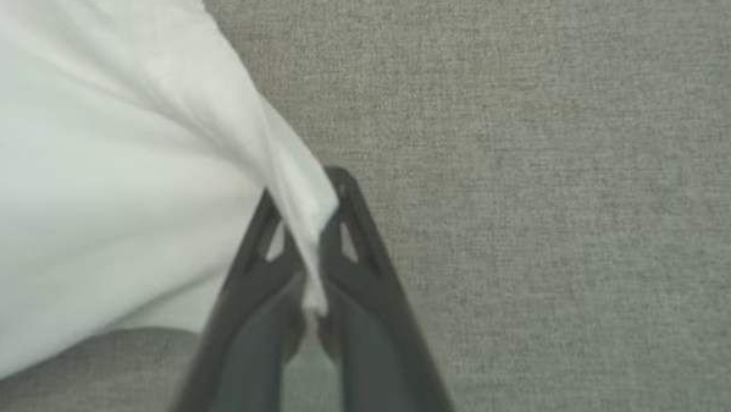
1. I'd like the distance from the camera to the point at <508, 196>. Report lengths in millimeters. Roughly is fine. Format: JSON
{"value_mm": 184}
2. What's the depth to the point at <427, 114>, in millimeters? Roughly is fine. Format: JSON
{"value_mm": 188}
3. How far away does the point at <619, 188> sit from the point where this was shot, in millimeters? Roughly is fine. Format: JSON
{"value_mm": 187}
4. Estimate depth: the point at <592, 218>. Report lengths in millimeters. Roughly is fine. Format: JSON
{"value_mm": 184}
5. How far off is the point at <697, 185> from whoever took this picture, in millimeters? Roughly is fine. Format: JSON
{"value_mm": 189}
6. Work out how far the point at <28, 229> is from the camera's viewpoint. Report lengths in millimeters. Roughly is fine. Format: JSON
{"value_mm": 121}
